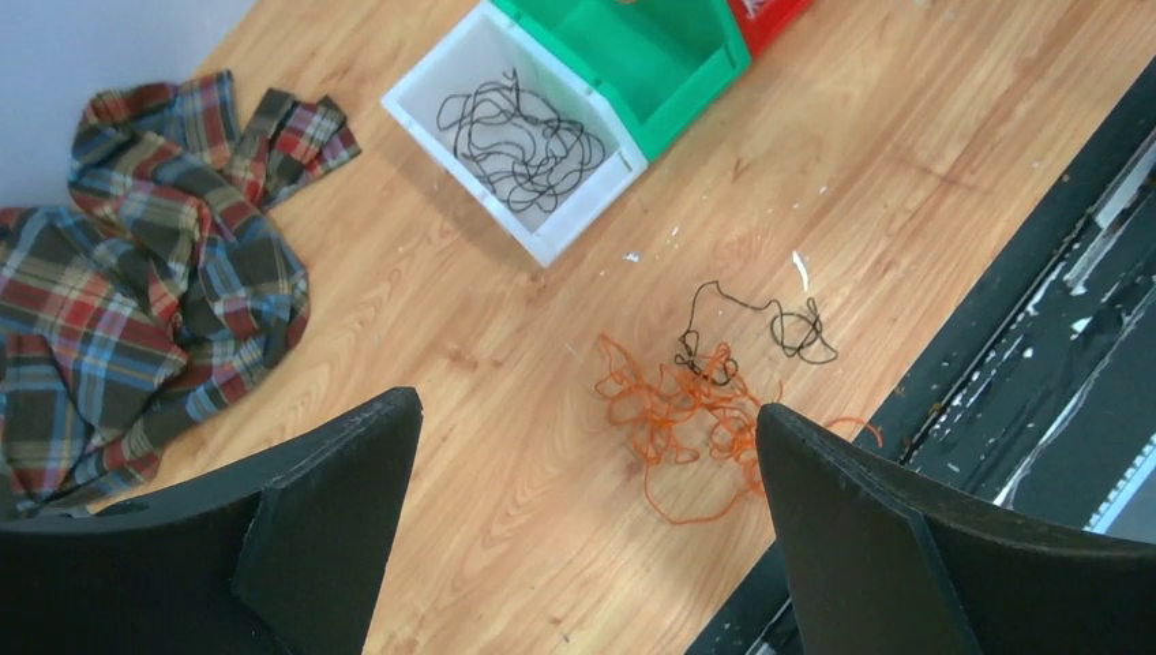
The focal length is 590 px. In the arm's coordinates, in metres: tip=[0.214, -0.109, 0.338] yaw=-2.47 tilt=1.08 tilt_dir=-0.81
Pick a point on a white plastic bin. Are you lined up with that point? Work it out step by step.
White plastic bin: at (487, 48)
Where the gripper would land, going straight down: (656, 440)
Offset right in the picture ≈ -0.136 m
Offset up in the picture ≈ 0.316 m
Picture right, in the arm's axes = (cos(yaw), sin(yaw)) = (cos(-2.47), sin(-2.47)) = (-0.783, -0.622)
Picture up, in the arm's axes = (-sin(yaw), cos(yaw)) = (0.622, -0.783)
Move = offset right × picture right + offset up × picture up = -0.136 × (-0.783, -0.622) + 0.316 × (0.622, -0.783) = (0.303, -0.163) m
Goal = tip + move = (0.214, -0.109) + (0.303, -0.163) = (0.517, -0.272) m
Distance to move = √(0.303² + (-0.163)²) = 0.344 m
Lined up (within 0.02 m)? 0.344 ≥ 0.02, so no
